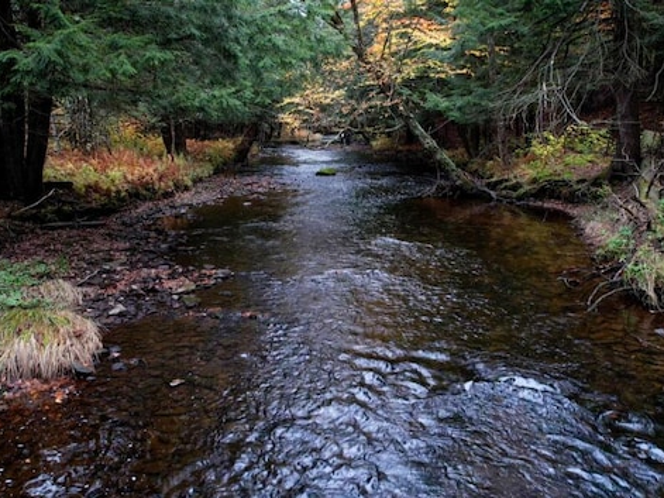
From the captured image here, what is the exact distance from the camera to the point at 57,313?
628 cm

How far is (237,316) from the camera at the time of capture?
299 inches

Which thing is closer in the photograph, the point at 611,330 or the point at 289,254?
the point at 611,330

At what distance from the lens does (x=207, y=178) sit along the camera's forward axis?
2254cm

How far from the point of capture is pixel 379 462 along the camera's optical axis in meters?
4.45

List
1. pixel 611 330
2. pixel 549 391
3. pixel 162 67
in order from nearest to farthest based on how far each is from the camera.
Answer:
1. pixel 549 391
2. pixel 611 330
3. pixel 162 67

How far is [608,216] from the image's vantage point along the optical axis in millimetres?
11813

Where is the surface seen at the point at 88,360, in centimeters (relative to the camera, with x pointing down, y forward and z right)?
(134, 598, -294)

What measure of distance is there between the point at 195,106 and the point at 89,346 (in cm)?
835

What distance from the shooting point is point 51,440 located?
4.60 m

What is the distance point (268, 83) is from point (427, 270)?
14.7 meters

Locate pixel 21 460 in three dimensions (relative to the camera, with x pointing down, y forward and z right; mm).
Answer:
(1843, 4321, -2703)

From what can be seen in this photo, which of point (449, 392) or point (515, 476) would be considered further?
point (449, 392)

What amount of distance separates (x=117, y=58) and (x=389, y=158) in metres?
27.2

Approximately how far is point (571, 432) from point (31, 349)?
19.3 ft

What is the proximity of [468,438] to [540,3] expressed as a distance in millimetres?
11763

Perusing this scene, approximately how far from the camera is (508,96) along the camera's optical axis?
14.4 metres

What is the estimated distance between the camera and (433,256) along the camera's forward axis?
10.8 metres

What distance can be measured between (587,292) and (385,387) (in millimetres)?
4779

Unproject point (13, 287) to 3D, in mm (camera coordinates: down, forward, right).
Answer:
(570, 7423, -4771)

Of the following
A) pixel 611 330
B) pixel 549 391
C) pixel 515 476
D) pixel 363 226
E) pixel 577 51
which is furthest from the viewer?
pixel 577 51

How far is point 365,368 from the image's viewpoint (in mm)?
6032
